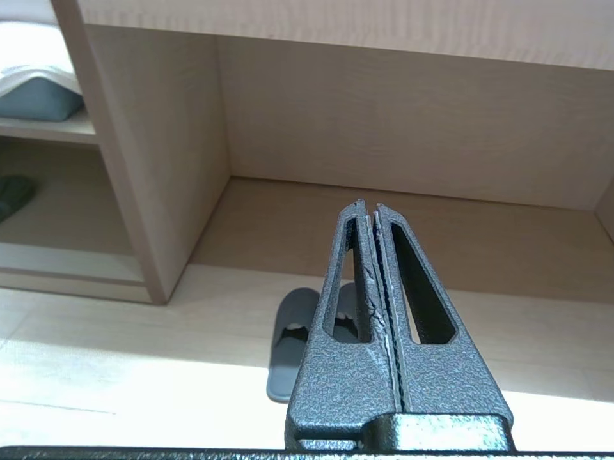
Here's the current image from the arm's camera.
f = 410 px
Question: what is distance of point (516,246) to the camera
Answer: Around 1.091 m

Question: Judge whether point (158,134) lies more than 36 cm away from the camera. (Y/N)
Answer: Y

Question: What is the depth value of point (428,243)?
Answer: Around 1.100 m

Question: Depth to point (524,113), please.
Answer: Around 1.050 m

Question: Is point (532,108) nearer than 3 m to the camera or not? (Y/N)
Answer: Y

